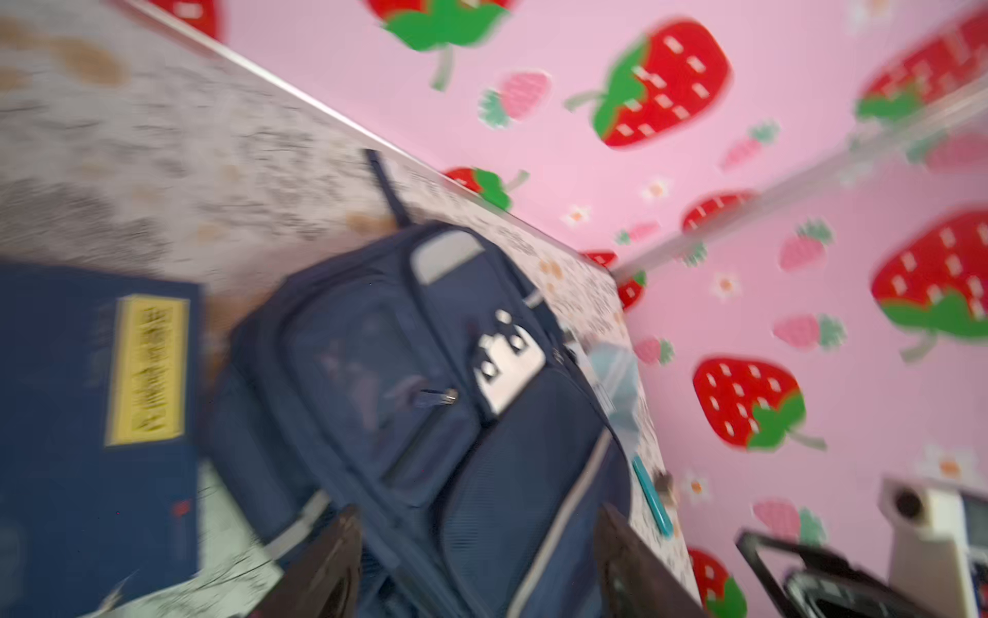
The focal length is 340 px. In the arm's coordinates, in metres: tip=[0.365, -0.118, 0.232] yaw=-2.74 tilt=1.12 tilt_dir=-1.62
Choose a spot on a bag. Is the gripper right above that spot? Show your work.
Bag: pixel (406, 400)
Where the gripper would land: (276, 522)
Error right in the image: about 0.081 m
Error up in the image: about 0.085 m
Image right, in the arm's axes = (cos(yaw), sin(yaw)) = (cos(-2.74), sin(-2.74)) = (-0.920, -0.391)
Image up, in the arm's axes = (-sin(yaw), cos(yaw)) = (0.391, -0.920)
Move = error right * image right + error up * image up = 0.081 * (-0.920, -0.391) + 0.085 * (0.391, -0.920) = (-0.041, -0.110) m
Target = tip + move = (0.365, -0.118) + (-0.041, -0.110) = (0.324, -0.228) m
Length of the move = sqrt((-0.041)^2 + (-0.110)^2) = 0.117 m
Lined up (within 0.02 m)? 0.117 >= 0.02, so no
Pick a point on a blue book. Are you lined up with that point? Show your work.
Blue book: pixel (98, 333)
Where the gripper would land: (276, 522)
Error right in the image: about -0.116 m
Error up in the image: about 0.099 m
Image right, in the arm's axes = (cos(yaw), sin(yaw)) = (cos(-2.74), sin(-2.74)) = (-0.920, -0.391)
Image up, in the arm's axes = (-sin(yaw), cos(yaw)) = (0.391, -0.920)
Move = error right * image right + error up * image up = -0.116 * (-0.920, -0.391) + 0.099 * (0.391, -0.920) = (0.145, -0.046) m
Target = tip + move = (0.365, -0.118) + (0.145, -0.046) = (0.510, -0.164) m
Length of the move = sqrt(0.145^2 + (-0.046)^2) = 0.152 m
Lined up (within 0.02 m)? 0.152 >= 0.02, so no
